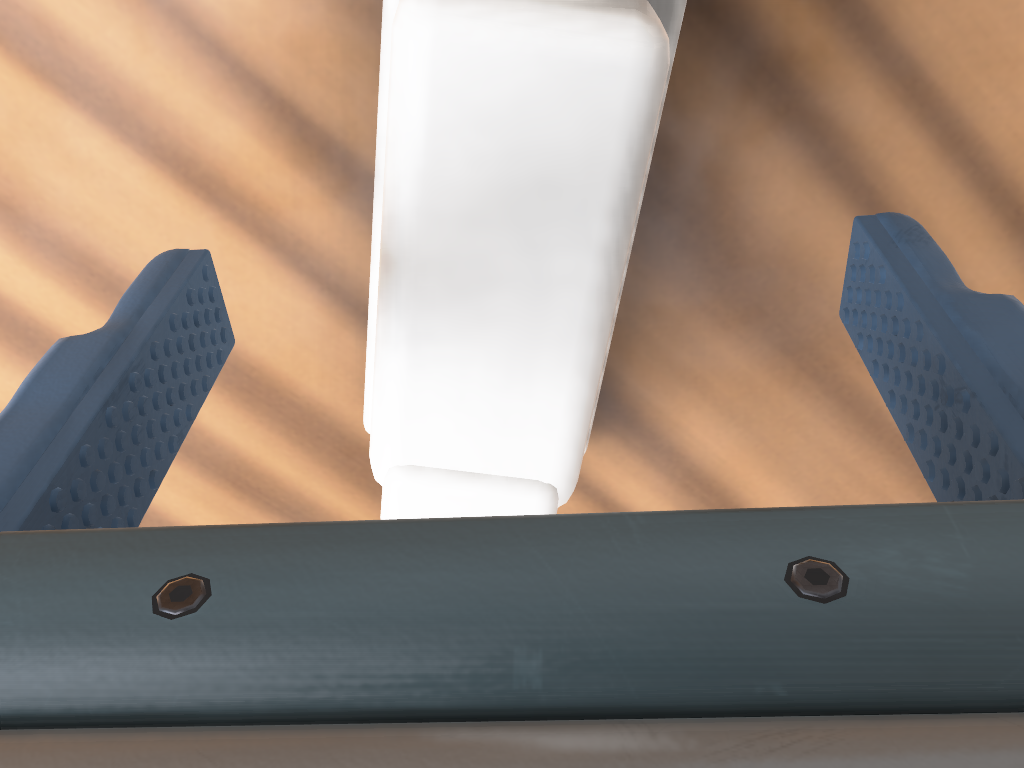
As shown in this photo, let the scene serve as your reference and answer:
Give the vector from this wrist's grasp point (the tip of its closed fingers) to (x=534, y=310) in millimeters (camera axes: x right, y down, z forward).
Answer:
(2, 4, 13)

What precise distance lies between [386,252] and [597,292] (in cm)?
4.1

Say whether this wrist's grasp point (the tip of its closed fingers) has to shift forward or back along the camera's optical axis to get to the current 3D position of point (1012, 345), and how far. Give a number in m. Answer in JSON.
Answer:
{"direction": "back", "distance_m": 0.046}

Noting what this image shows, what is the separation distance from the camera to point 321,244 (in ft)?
0.744

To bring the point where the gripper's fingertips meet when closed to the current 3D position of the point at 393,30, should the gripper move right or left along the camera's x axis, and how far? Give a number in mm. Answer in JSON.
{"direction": "left", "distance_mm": 23}

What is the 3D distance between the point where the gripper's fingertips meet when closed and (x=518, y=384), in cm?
2.9

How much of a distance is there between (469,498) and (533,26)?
0.098 m

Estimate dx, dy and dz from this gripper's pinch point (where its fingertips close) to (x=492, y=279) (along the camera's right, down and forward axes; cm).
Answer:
(-0.7, -0.1, 0.9)

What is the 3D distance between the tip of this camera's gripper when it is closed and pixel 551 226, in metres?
0.012

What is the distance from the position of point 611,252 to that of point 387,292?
4.4 centimetres

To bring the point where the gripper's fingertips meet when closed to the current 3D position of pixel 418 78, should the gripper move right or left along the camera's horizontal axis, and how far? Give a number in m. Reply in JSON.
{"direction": "left", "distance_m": 0.018}

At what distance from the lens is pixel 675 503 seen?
0.272m

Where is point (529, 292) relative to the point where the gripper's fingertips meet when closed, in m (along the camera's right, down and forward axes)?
(0.000, 0.001, 0.010)

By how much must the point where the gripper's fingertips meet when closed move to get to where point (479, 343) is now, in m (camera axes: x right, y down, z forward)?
(-0.009, 0.010, 0.017)

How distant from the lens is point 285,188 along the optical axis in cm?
21.9

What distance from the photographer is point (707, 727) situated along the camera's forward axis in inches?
2.38

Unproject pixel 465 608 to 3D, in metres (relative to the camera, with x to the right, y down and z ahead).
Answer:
(-0.004, 0.017, 0.070)

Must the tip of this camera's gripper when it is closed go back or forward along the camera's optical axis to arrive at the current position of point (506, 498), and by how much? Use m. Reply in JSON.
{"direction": "forward", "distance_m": 0.036}

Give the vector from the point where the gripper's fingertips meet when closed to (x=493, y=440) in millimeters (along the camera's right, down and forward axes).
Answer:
(-7, 30, 30)

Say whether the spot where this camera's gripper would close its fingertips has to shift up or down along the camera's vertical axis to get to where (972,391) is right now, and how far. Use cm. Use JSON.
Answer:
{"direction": "down", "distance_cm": 1.9}
